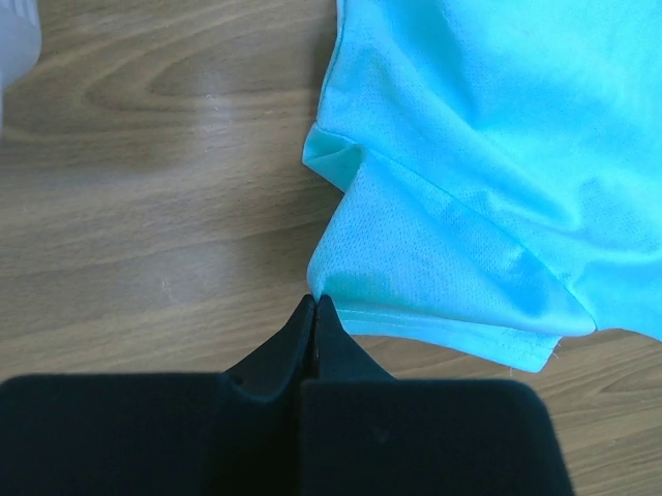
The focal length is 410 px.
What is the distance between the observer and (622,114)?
17.9 centimetres

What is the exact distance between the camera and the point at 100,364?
0.625ft

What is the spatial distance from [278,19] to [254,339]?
140 millimetres

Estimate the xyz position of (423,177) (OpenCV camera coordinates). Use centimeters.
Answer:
(4.0, -3.4, 18.1)

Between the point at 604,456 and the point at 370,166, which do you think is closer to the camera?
the point at 370,166

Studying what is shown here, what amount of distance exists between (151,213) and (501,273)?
160 millimetres

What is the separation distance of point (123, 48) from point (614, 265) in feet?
0.804

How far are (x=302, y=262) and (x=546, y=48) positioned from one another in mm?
136

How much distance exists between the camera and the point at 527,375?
232 mm

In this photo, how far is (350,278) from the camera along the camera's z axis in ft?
0.547

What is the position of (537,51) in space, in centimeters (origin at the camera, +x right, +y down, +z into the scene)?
(8.3, -8.2, 16.3)

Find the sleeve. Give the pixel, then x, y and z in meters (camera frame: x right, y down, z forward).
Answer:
[414, 278], at (0.035, 0.011, 0.175)

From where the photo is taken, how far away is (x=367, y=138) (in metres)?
0.171

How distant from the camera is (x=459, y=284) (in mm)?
183

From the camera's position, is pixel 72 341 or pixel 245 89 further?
pixel 72 341

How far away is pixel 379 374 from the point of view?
0.082m

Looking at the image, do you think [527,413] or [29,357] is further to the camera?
[29,357]

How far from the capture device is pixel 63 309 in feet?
0.586
